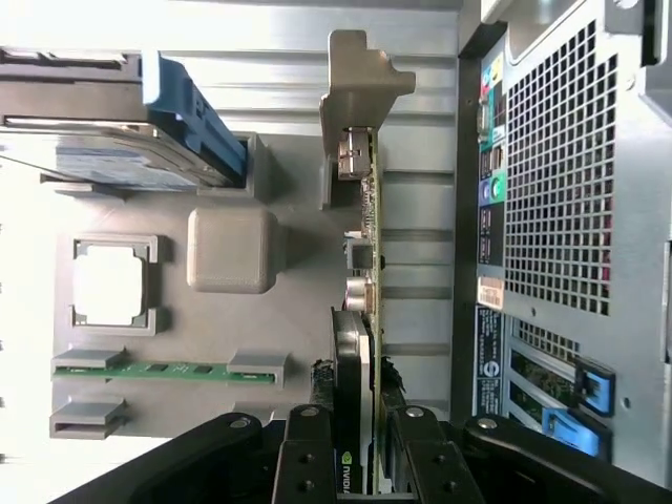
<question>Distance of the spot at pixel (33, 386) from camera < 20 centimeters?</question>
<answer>no</answer>
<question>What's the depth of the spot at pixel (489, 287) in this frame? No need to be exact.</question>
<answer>25 centimeters</answer>
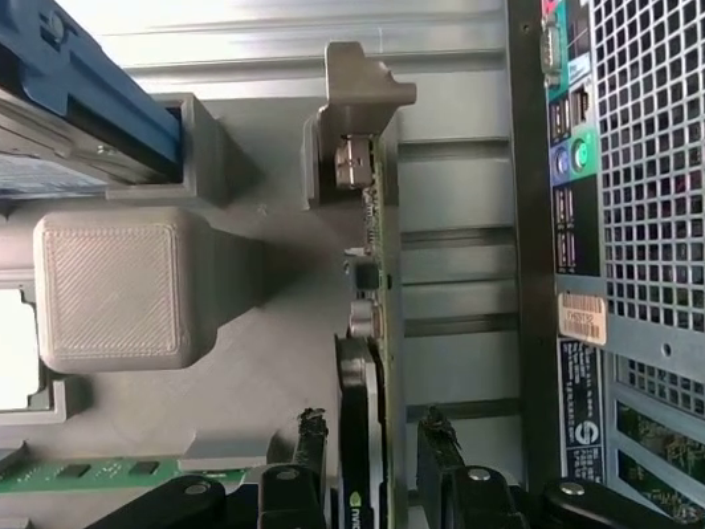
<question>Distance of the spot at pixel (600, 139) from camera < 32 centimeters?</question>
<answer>yes</answer>
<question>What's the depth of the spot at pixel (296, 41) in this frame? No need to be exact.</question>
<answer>24 centimeters</answer>
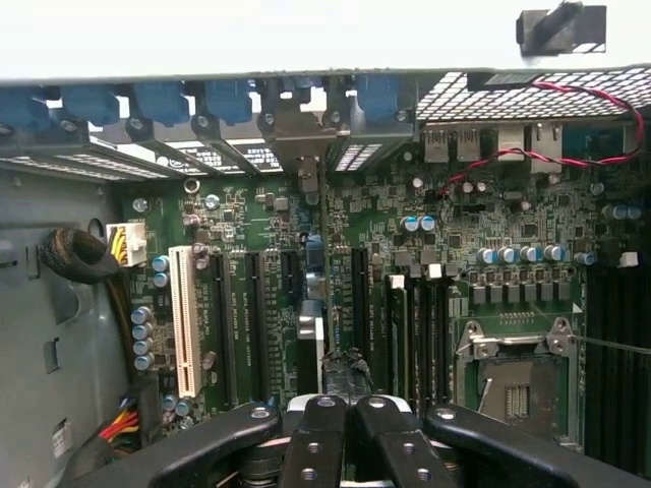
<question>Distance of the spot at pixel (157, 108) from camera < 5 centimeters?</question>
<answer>no</answer>
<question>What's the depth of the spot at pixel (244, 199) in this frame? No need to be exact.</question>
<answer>23 centimeters</answer>
